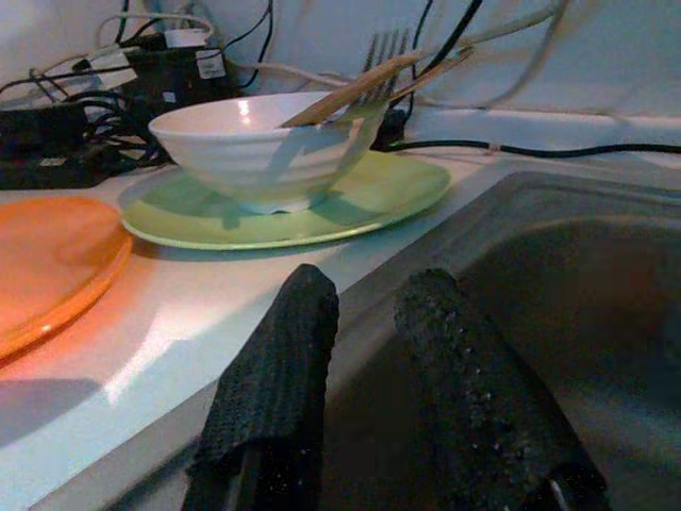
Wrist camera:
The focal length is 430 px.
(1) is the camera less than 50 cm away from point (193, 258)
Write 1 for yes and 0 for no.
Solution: 1
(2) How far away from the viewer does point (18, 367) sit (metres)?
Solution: 0.179 m
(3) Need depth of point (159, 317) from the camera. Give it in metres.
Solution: 0.206 m
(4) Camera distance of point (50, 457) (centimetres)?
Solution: 13.9 cm
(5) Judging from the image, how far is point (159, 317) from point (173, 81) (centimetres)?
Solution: 42.9 cm
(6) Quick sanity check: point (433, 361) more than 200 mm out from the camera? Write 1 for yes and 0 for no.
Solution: 0
